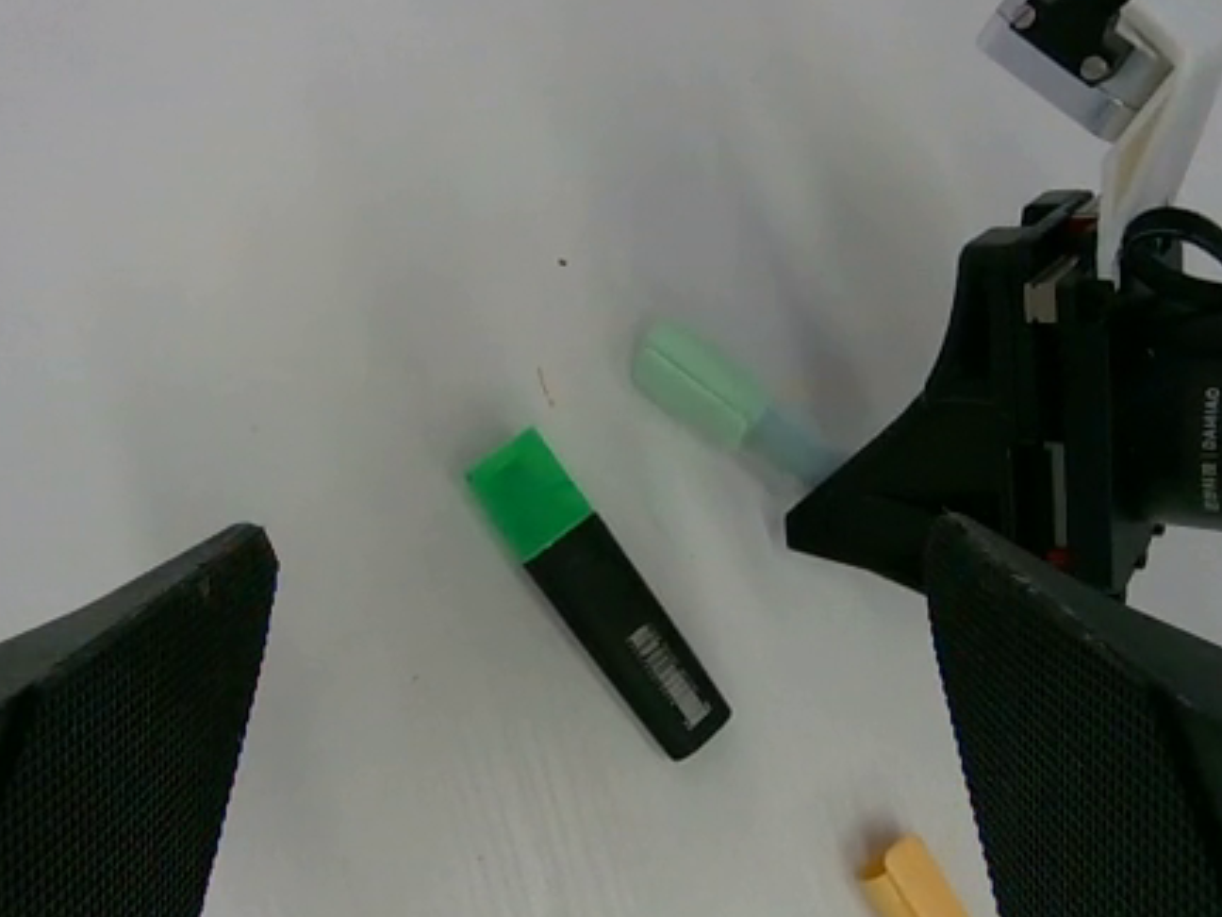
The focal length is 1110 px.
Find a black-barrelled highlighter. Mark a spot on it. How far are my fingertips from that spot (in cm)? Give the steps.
Where the fingertips would meet: at (592, 545), depth ~ 14.9 cm
Black-barrelled highlighter: at (541, 513), depth ~ 32.3 cm
Forward = object depth - fingertip depth = 32.3 - 14.9 = 17.4 cm
Right of the fingertips ~ -1.7 cm
Down from the fingertips ~ 1.3 cm
Distance = sqrt(forward**2 + right**2 + down**2) = sqrt(17.4**2 + (-1.7)**2 + 1.3**2) = 17.5 cm
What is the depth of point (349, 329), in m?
0.336
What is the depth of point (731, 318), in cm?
38.4
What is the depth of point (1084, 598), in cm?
11.9
